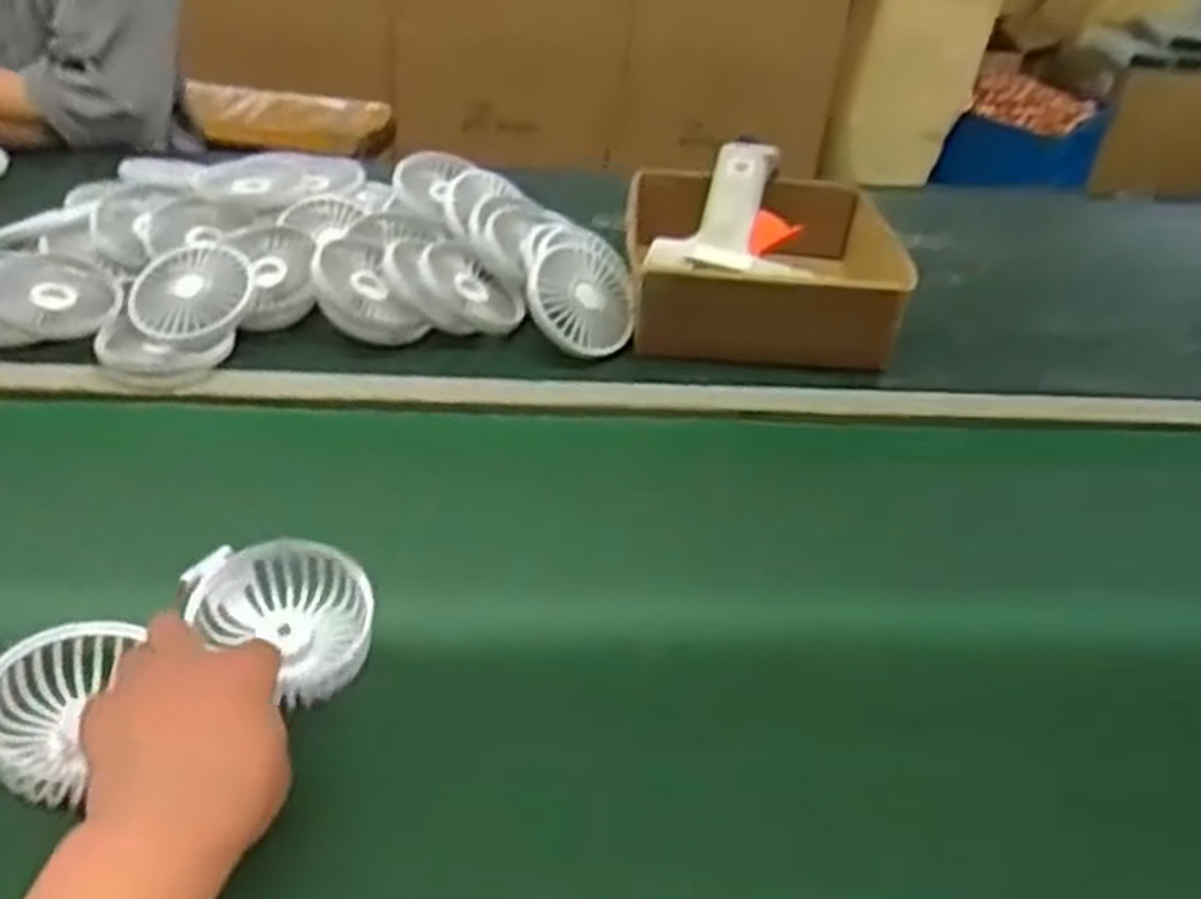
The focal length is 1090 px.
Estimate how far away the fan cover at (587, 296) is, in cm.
81.0
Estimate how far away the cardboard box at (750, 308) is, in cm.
87.7
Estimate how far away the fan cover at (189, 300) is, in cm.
78.8
